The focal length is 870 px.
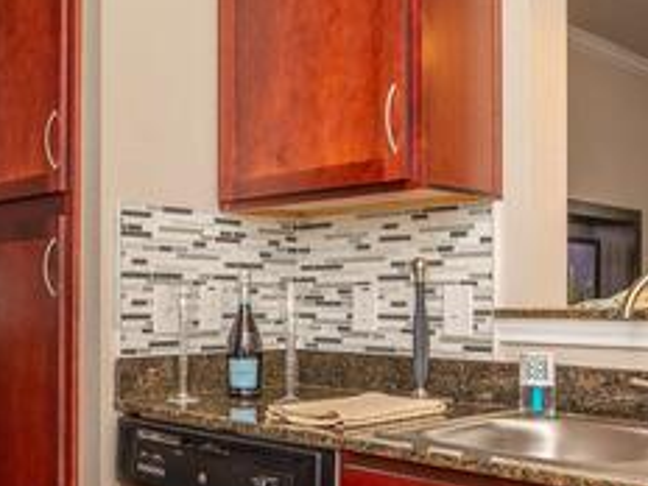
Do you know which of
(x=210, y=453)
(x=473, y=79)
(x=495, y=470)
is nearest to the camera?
(x=495, y=470)

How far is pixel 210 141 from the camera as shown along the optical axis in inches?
92.7

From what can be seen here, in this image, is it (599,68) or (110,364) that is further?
(599,68)

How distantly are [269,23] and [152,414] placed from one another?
102 cm

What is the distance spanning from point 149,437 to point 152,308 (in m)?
0.36

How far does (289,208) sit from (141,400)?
0.62 m

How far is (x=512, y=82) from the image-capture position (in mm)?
2206

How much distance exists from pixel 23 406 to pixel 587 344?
1.36 meters

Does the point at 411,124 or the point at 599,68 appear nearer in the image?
the point at 411,124

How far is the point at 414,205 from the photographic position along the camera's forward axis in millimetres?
2292

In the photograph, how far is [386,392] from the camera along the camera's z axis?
7.62ft

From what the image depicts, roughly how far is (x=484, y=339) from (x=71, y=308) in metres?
0.99

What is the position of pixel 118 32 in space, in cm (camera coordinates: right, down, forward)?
(-50, -51, 210)

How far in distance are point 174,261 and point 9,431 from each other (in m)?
0.65

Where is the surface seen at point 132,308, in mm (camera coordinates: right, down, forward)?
(-475, 162, 2107)

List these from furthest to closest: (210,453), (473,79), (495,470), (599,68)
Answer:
(599,68), (473,79), (210,453), (495,470)

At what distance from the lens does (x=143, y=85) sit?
7.10 ft

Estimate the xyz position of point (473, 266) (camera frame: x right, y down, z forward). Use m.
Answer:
(0.34, 0.06, 2.20)

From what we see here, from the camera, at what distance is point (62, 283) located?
6.78ft

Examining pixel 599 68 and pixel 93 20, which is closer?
pixel 93 20

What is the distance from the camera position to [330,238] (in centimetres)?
252

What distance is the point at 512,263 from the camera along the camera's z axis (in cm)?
218

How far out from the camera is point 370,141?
2011mm
